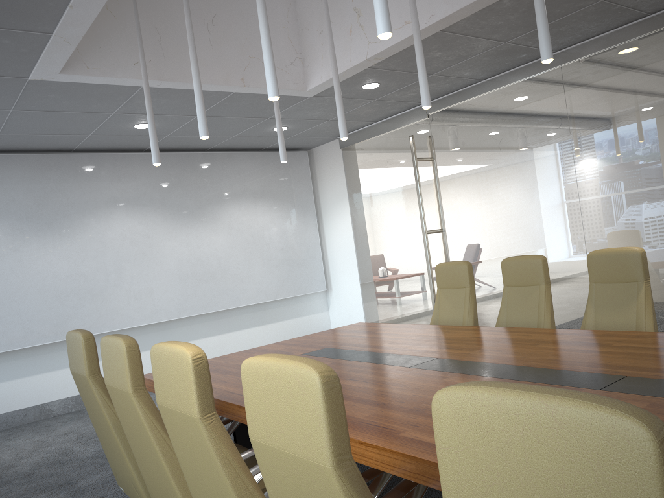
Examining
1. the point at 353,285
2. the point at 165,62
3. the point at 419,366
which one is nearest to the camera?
the point at 419,366

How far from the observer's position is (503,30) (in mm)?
5394

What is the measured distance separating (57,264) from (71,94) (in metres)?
2.85

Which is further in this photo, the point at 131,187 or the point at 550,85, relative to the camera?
the point at 131,187

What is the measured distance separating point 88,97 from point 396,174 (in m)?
4.45

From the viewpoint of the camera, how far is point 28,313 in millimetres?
7300

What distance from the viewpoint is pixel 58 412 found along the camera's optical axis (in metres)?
7.59

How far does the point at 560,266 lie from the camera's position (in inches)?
261

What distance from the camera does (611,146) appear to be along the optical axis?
6.01 m

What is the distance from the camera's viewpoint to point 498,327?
452cm

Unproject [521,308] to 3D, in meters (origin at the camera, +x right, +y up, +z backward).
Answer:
(1.63, -0.51, -4.95)

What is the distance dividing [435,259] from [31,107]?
5303mm

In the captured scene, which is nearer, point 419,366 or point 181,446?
point 181,446

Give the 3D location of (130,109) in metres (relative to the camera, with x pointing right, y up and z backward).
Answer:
(-2.22, 1.53, -6.32)

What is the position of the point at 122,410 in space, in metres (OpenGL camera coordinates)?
(-1.08, -0.83, -2.95)

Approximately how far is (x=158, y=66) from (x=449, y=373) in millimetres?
4018

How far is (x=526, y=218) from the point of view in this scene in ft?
22.7

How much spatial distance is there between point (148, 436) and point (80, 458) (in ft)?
11.4

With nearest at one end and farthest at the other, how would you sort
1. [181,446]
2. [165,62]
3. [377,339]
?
[181,446] → [377,339] → [165,62]

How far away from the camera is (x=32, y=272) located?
737 cm

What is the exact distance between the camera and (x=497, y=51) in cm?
603

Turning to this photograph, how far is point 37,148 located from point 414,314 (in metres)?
5.68

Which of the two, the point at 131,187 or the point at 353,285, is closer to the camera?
the point at 131,187
